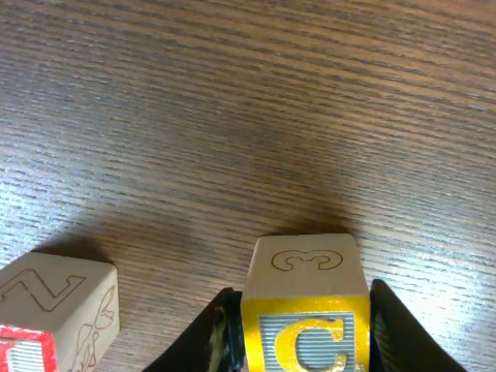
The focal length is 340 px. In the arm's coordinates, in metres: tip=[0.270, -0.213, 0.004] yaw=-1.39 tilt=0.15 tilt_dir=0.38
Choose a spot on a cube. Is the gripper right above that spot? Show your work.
Cube: at (41, 310)
Going straight down, the gripper lands at: (291, 305)
Offset right in the image ≈ -0.066 m
Offset up in the image ≈ 0.003 m
Image right, in the arm's axes = (cos(yaw), sin(yaw)) = (cos(-1.39), sin(-1.39)) = (0.180, -0.984)
Image up, in the arm's axes = (-sin(yaw), cos(yaw)) = (0.984, 0.180)
Move = offset right × image right + offset up × image up = -0.066 × (0.180, -0.984) + 0.003 × (0.984, 0.180) = (-0.009, 0.065) m
Goal = tip + move = (0.270, -0.213) + (-0.009, 0.065) = (0.261, -0.148) m
Distance to move = √((-0.009)² + 0.065²) = 0.066 m
Lined up (within 0.02 m)? 0.066 ≥ 0.02, so no
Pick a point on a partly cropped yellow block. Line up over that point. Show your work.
Partly cropped yellow block: at (306, 293)
Going straight down, the gripper lands at: (291, 305)
Offset right in the image ≈ 0.004 m
Offset up in the image ≈ 0.014 m
Image right, in the arm's axes = (cos(yaw), sin(yaw)) = (cos(-1.39), sin(-1.39)) = (0.180, -0.984)
Image up, in the arm's axes = (-sin(yaw), cos(yaw)) = (0.984, 0.180)
Move = offset right × image right + offset up × image up = 0.004 × (0.180, -0.984) + 0.014 × (0.984, 0.180) = (0.014, -0.001) m
Goal = tip + move = (0.270, -0.213) + (0.014, -0.001) = (0.284, -0.214) m
Distance to move = √(0.014² + (-0.001)²) = 0.014 m
Already lined up (within 0.02 m)? 0.014 < 0.02, so yes
